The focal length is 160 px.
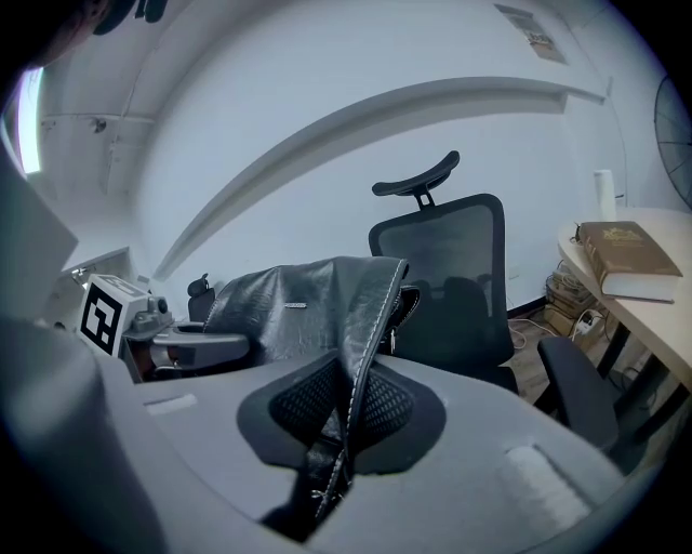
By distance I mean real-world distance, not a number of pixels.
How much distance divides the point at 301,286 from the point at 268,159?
975mm

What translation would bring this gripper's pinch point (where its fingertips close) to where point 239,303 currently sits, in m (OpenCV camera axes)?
(-0.111, -0.021, 0.053)

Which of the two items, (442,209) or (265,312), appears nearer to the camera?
(265,312)

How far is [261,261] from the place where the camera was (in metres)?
1.091

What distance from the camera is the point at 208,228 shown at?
44.01 inches

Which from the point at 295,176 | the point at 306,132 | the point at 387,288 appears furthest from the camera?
the point at 295,176

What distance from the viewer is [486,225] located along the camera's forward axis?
1.410 ft

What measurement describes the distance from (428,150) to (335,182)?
50.9 centimetres

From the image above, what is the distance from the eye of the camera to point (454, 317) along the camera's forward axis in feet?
1.501

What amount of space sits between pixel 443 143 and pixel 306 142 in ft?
2.347

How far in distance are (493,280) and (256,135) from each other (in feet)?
4.028

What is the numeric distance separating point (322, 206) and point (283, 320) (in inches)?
33.32

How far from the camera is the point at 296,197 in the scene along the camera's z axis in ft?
2.889

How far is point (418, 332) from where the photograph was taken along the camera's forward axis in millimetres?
526

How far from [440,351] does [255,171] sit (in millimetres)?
1272

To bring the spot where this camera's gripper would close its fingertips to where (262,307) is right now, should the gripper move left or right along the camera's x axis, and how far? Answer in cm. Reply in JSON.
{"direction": "left", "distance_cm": 8.0}

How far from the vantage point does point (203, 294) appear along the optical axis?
44.15 inches

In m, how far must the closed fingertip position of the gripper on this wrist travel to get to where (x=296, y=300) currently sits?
0.059

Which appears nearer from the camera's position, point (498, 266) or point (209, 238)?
point (498, 266)

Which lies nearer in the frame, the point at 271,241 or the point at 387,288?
the point at 387,288

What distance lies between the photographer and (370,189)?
0.788 m

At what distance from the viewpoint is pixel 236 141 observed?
68.0 cm

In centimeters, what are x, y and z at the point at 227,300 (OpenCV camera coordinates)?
(-13.9, 3.0, 16.3)

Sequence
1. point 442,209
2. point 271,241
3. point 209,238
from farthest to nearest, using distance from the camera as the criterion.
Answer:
point 209,238, point 271,241, point 442,209

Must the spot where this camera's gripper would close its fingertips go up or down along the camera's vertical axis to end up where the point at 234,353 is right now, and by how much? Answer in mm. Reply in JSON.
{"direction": "down", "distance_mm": 27}

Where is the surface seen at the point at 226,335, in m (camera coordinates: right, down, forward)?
(-0.126, 0.064, 0.141)

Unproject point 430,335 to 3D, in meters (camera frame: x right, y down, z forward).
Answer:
(0.283, 0.210, 0.500)
